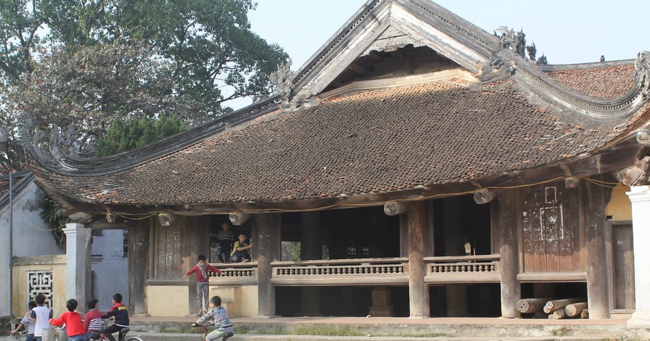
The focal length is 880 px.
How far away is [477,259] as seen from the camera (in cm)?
1675

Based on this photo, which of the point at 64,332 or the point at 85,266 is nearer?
the point at 64,332

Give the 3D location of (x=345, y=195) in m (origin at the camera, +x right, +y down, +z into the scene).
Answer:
(0.38, 0.46, 16.42)

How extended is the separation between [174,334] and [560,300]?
25.0 feet

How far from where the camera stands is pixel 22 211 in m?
23.6

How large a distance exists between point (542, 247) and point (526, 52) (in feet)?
18.2

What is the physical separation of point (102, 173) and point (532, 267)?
9910 mm

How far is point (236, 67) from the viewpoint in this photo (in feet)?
150

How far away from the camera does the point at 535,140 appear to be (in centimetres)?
1567

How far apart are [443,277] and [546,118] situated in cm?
360

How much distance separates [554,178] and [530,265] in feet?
6.33

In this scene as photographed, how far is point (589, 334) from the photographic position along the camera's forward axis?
14213 mm

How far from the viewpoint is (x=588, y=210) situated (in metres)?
15.7

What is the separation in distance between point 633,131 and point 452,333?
464 cm

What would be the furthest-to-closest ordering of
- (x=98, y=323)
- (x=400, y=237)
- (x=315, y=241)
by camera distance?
(x=315, y=241)
(x=400, y=237)
(x=98, y=323)

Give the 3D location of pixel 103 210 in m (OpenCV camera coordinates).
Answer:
(-4.89, 0.88, 19.24)

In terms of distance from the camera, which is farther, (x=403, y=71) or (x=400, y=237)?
(x=403, y=71)

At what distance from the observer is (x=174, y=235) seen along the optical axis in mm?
20051

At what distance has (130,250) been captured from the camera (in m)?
20.5

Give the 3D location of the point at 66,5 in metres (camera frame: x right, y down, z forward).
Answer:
(-12.97, -8.30, 43.65)

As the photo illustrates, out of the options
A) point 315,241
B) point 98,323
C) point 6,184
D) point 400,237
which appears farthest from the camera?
point 6,184

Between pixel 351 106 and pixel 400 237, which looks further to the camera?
pixel 351 106

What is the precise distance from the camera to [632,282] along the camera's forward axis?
50.5 feet
